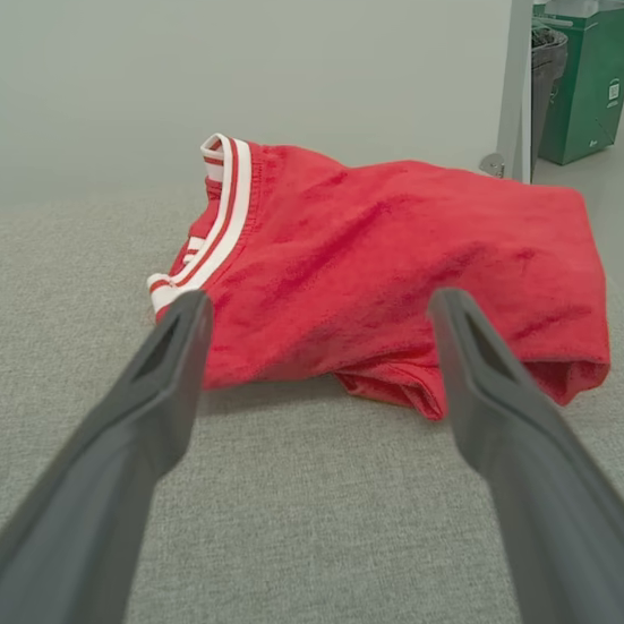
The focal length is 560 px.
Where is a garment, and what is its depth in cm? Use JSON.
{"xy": [328, 242], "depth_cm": 24.1}
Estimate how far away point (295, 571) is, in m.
0.188
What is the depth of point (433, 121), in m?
0.705
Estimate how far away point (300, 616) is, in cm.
17.7
